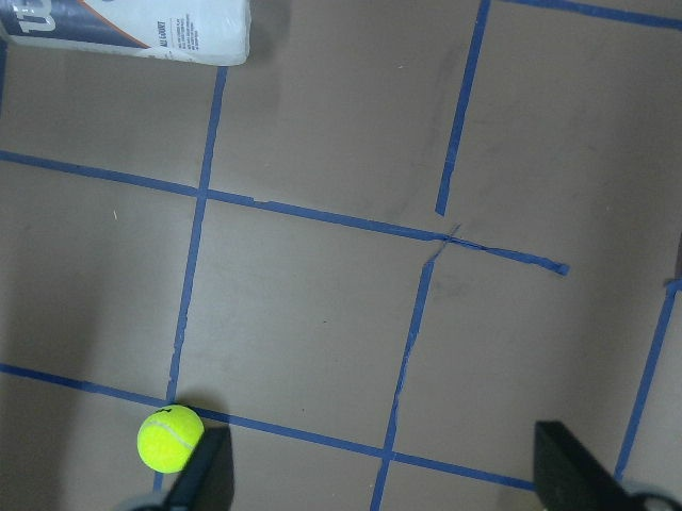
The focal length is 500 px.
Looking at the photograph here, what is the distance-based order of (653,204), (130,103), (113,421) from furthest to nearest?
(113,421)
(130,103)
(653,204)

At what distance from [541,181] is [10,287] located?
1.905 ft

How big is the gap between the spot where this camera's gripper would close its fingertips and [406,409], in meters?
0.382

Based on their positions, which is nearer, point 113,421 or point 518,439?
point 518,439

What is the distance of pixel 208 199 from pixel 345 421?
277 mm

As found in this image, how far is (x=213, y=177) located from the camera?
0.514m

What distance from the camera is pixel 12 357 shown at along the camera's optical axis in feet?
1.835

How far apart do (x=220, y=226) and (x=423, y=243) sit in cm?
21.2

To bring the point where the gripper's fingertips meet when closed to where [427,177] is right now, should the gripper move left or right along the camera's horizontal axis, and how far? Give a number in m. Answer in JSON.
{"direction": "right", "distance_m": 0.073}

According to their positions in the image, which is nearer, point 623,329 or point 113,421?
point 623,329

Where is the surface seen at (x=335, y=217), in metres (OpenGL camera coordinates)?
(-0.007, 0.041, -0.507)

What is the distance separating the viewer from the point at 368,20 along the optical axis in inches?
19.00

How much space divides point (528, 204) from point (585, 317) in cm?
12.8

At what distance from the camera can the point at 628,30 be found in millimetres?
462

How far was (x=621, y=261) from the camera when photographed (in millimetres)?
487

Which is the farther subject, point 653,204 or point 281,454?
point 281,454

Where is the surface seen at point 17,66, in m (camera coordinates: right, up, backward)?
(-0.343, 0.202, -0.519)

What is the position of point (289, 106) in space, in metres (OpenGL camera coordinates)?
(-0.054, 0.152, -0.499)

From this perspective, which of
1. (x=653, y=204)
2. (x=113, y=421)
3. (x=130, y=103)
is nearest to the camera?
(x=653, y=204)

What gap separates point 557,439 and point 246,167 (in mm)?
432

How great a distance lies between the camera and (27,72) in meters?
0.519

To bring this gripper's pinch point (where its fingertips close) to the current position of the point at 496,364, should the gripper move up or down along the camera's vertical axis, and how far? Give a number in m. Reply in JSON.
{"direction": "down", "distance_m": 0.053}

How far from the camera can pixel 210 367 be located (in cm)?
53.9

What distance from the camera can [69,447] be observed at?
566mm

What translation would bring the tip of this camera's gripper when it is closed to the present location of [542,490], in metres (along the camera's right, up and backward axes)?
(0.045, -0.009, 0.020)

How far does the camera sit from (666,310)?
0.488 meters

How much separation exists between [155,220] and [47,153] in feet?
0.450
